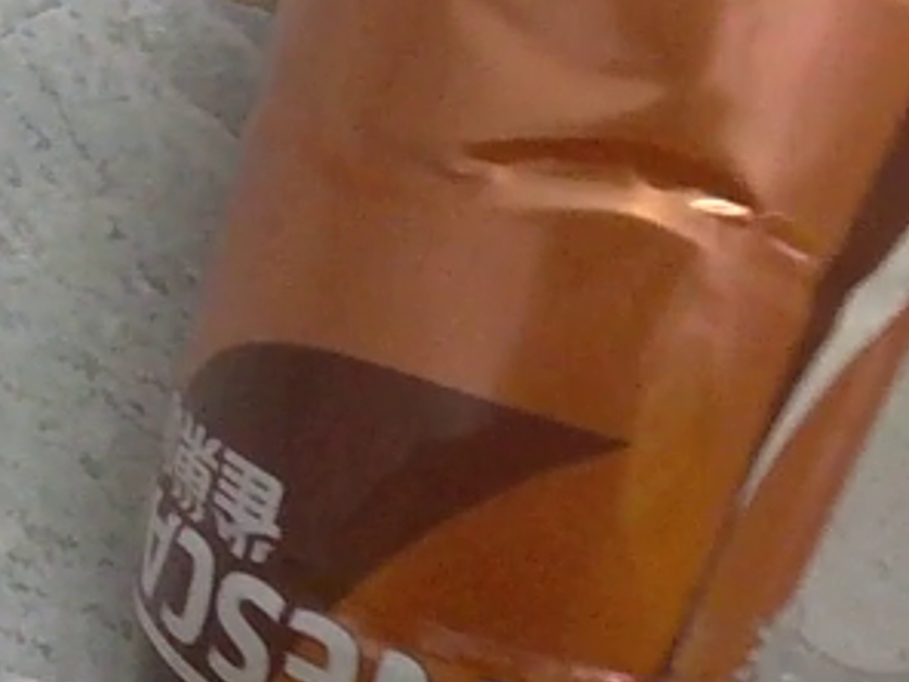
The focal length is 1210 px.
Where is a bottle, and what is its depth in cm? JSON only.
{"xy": [661, 23], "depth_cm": 7.4}
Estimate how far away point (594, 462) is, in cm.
8.2
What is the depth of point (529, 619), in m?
0.09
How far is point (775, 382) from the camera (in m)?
0.08
